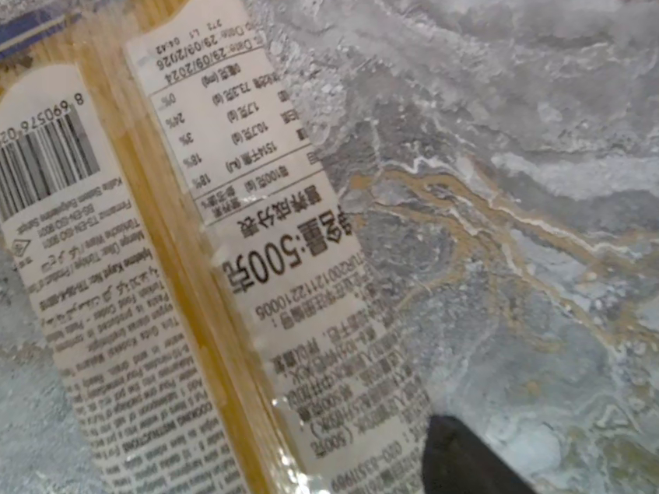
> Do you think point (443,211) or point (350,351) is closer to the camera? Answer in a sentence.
The closer one is point (350,351).
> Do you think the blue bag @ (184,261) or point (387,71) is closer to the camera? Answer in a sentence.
The closer one is the blue bag @ (184,261).
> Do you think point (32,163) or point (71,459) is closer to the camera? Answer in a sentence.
The closer one is point (32,163).
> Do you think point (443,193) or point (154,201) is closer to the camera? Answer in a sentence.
The closer one is point (154,201).
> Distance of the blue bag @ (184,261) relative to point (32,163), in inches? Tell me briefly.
About 1.8 inches, straight-line.
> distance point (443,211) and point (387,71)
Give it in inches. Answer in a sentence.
I'd say 1.7 inches.
